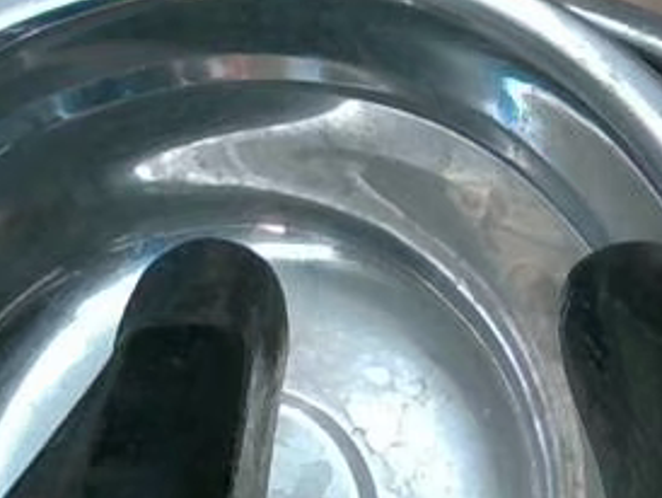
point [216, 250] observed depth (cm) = 10
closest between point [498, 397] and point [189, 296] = point [189, 296]
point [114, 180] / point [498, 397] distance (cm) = 7
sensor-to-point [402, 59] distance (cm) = 14
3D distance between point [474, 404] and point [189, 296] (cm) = 7
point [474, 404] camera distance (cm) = 14
